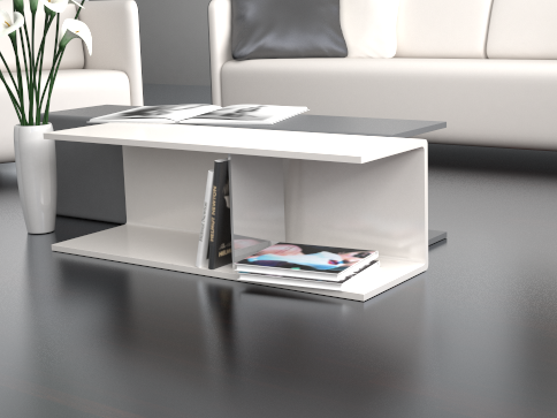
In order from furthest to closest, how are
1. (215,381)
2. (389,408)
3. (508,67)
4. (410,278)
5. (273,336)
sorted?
(508,67) → (410,278) → (273,336) → (215,381) → (389,408)

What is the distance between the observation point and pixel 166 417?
1609 mm

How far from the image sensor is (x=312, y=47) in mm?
4630

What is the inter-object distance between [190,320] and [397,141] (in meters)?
0.64

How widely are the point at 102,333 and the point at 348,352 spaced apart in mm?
503

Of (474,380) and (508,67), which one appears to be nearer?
(474,380)

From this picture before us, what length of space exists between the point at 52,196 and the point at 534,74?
1.86m

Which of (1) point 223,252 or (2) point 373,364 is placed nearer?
(2) point 373,364

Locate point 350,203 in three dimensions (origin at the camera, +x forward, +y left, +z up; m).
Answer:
(2.48, -0.18, 0.01)

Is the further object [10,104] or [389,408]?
[10,104]

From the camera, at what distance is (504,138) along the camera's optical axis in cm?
387

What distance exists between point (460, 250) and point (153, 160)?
890mm

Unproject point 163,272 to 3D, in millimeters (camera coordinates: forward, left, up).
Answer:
(2474, 275, -152)

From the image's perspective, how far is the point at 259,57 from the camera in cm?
461

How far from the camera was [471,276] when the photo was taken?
2.33 metres

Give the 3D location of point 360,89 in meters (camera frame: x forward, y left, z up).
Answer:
(4.20, -0.34, 0.50)

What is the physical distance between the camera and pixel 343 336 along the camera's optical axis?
1.95 meters

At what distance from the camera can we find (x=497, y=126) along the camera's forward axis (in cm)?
387

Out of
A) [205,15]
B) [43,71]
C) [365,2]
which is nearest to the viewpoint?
[43,71]

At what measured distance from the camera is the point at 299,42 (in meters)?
4.62

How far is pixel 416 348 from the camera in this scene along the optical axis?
1.87m

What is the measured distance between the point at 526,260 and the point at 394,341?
26.5 inches

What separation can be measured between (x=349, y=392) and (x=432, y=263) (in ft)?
2.77
